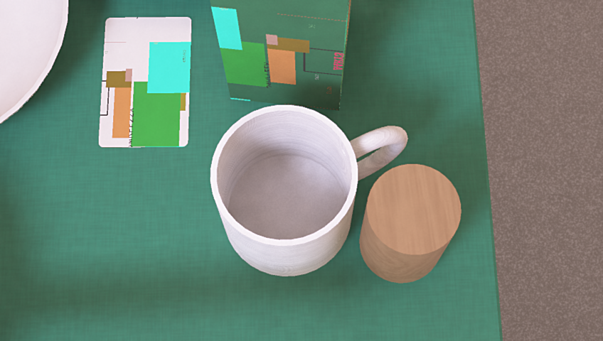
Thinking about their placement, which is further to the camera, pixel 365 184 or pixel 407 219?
pixel 365 184

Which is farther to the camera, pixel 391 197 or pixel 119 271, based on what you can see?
pixel 119 271

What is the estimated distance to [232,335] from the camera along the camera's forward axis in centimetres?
55.8

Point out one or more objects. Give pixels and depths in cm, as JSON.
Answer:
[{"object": "cylinder", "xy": [408, 222], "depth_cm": 49.8}, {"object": "card", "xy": [146, 82], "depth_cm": 60.3}]

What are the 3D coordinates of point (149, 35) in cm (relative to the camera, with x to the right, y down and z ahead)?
(-9.5, -8.5, 61.3)

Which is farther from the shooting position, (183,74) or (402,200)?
(183,74)

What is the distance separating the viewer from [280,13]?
47.9 cm

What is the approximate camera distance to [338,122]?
1.954 feet

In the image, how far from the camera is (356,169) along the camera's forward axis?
503 millimetres

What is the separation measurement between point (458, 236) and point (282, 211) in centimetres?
10.4

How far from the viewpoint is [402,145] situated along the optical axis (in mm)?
541

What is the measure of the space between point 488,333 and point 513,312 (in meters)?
0.888

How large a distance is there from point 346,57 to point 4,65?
8.32 inches

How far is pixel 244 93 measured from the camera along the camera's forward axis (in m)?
0.588

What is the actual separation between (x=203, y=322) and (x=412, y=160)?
15.7 centimetres

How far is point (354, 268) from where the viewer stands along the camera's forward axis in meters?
0.569

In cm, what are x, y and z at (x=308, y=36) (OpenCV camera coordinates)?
(0.4, -6.9, 50.1)

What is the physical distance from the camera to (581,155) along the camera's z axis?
1.485 meters
